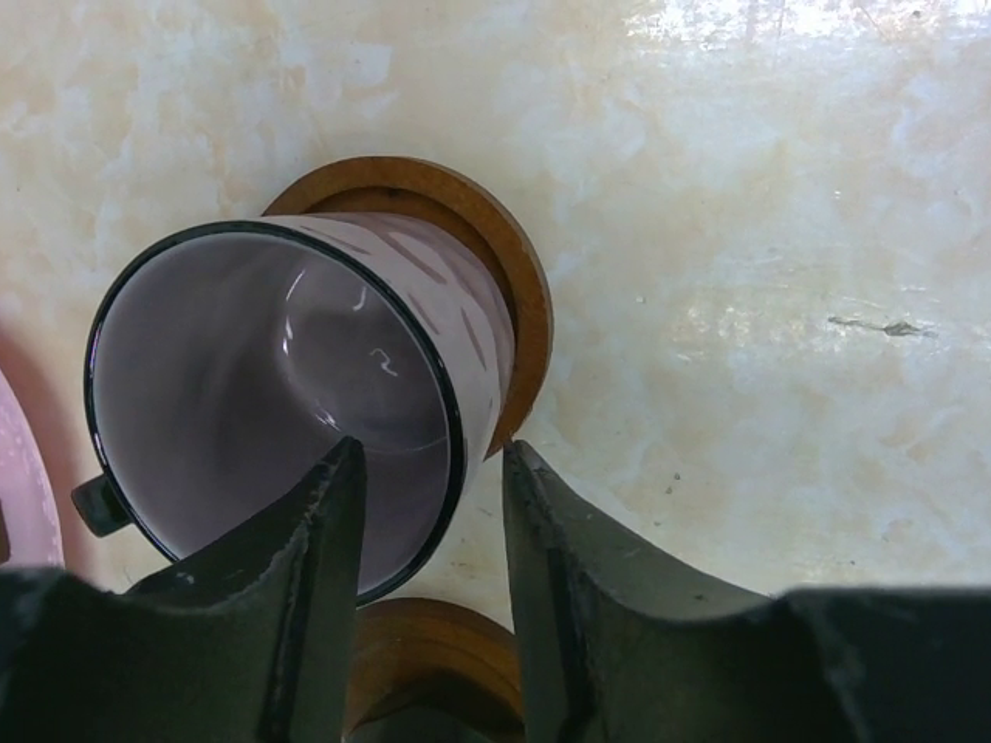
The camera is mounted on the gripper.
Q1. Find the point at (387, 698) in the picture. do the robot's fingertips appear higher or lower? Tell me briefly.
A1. The robot's fingertips are higher in the picture.

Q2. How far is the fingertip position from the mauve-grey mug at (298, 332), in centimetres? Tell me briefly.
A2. The gap from the gripper tips to the mauve-grey mug at (298, 332) is around 8.4 centimetres.

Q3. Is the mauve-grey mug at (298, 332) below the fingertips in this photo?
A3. No.

